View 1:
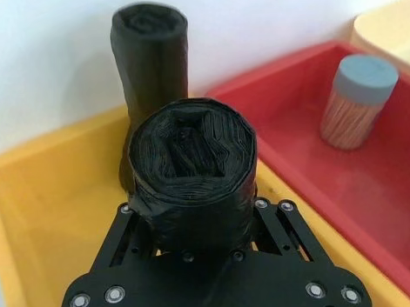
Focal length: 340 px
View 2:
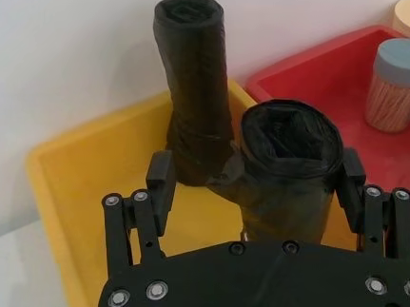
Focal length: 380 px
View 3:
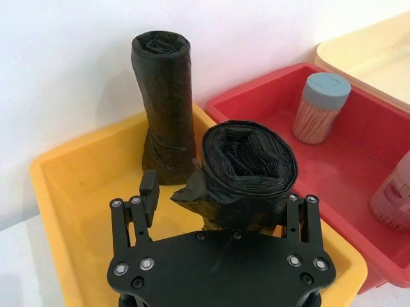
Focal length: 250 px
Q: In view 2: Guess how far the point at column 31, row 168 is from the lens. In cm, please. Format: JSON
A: {"estimate_cm": 29.0}
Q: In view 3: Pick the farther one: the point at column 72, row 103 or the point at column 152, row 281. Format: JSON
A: {"estimate": "point at column 72, row 103"}
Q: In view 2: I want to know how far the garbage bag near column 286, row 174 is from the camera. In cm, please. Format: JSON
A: {"estimate_cm": 15.2}
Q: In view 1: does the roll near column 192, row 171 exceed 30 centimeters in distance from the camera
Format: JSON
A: {"estimate": false}
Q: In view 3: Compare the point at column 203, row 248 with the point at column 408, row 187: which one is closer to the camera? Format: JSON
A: {"estimate": "point at column 203, row 248"}
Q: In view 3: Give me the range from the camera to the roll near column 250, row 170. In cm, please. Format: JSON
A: {"estimate_cm": 12.7}
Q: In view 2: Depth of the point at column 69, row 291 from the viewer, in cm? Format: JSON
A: {"estimate_cm": 22.1}
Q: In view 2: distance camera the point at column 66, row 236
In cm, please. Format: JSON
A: {"estimate_cm": 25.6}
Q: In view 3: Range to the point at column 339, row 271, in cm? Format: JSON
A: {"estimate_cm": 16.5}
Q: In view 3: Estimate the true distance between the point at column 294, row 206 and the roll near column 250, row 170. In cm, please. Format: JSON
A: {"estimate_cm": 4.0}
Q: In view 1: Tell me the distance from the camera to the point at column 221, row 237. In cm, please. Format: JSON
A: {"estimate_cm": 12.0}
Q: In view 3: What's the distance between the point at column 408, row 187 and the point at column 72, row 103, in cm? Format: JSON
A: {"estimate_cm": 31.4}
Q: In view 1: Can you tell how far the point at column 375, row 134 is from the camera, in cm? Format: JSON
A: {"estimate_cm": 36.5}
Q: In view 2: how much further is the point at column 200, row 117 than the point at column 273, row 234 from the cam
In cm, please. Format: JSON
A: {"estimate_cm": 10.7}
